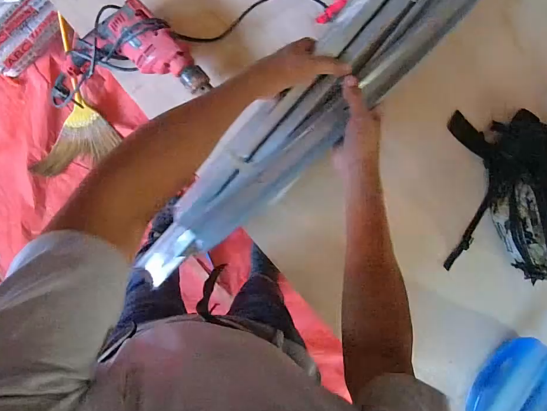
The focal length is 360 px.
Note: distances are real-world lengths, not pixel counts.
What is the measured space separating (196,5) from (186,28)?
4.9 centimetres

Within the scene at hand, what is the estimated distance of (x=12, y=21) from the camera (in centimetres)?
100.2

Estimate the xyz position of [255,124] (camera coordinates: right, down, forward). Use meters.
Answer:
(-0.024, -0.114, 0.504)

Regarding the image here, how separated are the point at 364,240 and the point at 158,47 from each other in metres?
0.420

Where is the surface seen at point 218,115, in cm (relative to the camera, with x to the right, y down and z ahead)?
(-6.1, -10.2, 40.0)

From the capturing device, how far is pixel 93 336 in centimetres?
20.8

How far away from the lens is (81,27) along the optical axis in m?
0.562

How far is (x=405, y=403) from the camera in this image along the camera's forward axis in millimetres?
309

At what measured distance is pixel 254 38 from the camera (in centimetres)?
60.5

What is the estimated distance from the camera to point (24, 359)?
15.6 cm

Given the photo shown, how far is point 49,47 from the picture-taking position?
122.7 cm

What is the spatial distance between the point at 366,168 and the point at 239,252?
3.130ft

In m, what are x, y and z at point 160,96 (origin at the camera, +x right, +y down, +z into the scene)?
(-0.192, -0.188, 0.584)

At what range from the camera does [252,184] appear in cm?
50.3

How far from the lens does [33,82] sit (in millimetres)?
1247

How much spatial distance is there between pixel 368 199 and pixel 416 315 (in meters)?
0.343

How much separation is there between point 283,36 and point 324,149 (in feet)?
0.782
